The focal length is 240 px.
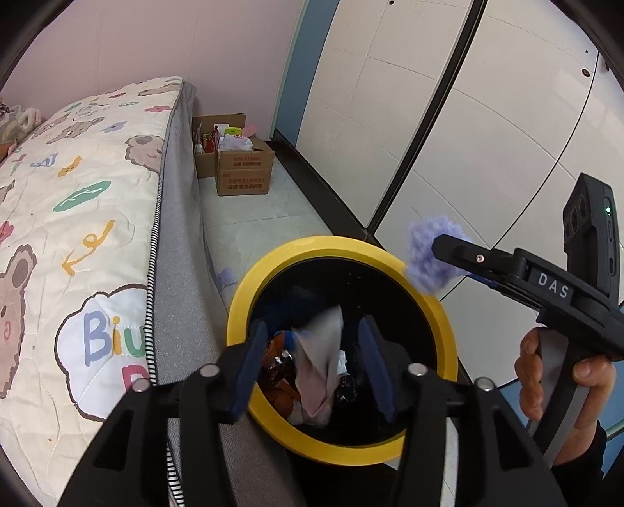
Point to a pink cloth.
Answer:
(320, 367)

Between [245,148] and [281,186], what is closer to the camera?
[245,148]

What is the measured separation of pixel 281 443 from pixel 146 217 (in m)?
0.284

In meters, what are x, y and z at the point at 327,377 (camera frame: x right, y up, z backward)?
(0.027, -0.192, -0.377)

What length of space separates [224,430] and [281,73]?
1745 millimetres

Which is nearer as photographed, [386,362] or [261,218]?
[386,362]

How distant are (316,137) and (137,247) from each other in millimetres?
1110

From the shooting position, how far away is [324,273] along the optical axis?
0.332m

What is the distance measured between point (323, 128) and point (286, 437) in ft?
3.888

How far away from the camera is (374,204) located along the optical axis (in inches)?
34.53

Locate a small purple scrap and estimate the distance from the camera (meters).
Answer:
[226, 277], 0.866 meters

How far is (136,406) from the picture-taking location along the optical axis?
2.00 inches

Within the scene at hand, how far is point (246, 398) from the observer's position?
76mm

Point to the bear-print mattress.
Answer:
(78, 233)

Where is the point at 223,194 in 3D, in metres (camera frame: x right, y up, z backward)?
(-0.468, 0.370, -1.163)

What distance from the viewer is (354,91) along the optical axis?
0.786 metres

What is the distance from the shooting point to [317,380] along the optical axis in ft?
1.248

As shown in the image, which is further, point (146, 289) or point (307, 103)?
point (307, 103)

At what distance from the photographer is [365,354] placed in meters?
0.104

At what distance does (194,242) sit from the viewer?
0.276 meters
